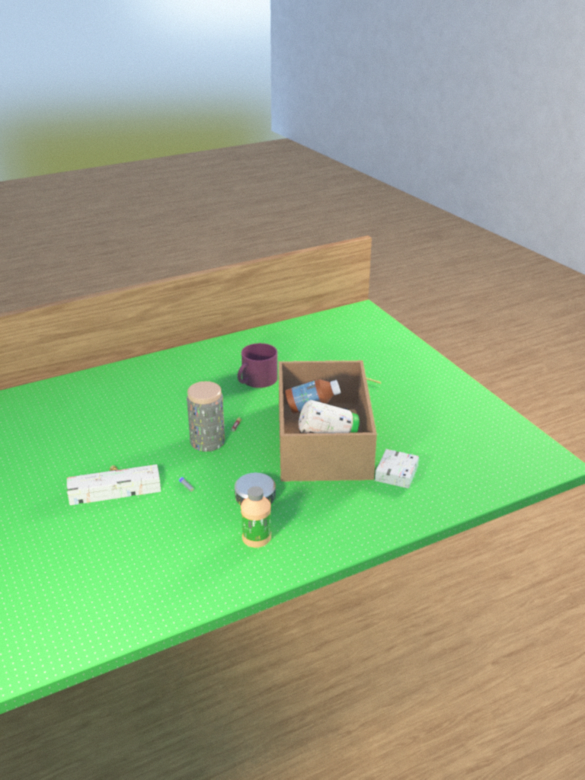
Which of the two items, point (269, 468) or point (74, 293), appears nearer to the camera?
point (269, 468)

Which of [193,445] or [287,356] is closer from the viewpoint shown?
[193,445]

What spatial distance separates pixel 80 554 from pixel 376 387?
860mm

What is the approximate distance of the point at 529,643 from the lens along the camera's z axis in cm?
245.8

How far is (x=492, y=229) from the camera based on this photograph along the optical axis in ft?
16.566

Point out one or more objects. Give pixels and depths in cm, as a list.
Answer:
- box (113, 484): 174.5 cm
- jar (327, 419): 180.4 cm

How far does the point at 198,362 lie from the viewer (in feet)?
7.312

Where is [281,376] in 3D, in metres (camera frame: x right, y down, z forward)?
(-0.025, -0.031, 1.943)

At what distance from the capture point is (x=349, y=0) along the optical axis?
553.6cm

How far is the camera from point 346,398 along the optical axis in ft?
6.740

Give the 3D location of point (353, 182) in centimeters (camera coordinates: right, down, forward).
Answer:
(41.5, -142.2, 579.0)

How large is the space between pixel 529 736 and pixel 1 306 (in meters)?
3.190

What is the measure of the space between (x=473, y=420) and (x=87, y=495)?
906mm

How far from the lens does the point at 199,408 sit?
1.831 metres

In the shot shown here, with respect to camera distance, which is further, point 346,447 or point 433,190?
point 433,190

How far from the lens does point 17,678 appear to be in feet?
4.544

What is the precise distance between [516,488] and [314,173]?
4.512 m

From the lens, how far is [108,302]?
215.7cm
